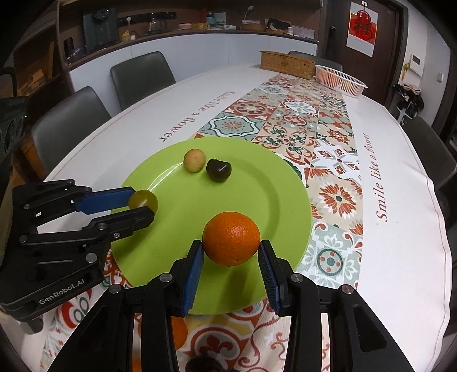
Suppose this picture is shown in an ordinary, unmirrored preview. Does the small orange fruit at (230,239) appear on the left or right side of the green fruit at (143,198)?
right

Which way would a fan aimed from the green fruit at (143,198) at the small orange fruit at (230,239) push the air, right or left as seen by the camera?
right

